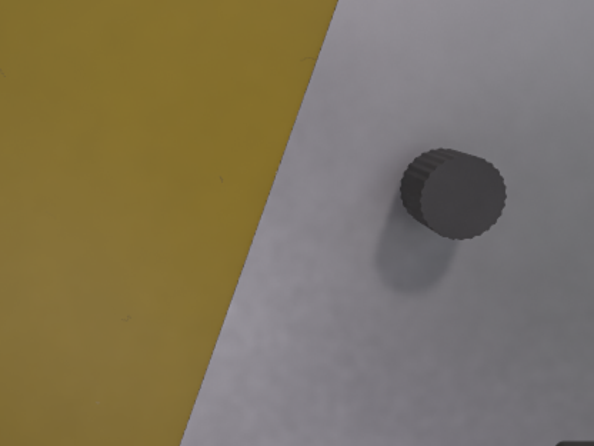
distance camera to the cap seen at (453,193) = 0.30 meters
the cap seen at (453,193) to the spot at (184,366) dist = 0.15 meters
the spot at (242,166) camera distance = 0.31 meters
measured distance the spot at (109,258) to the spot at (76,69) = 0.09 meters
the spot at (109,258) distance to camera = 0.31 meters
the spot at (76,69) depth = 0.29 meters
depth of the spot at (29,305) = 0.31 meters
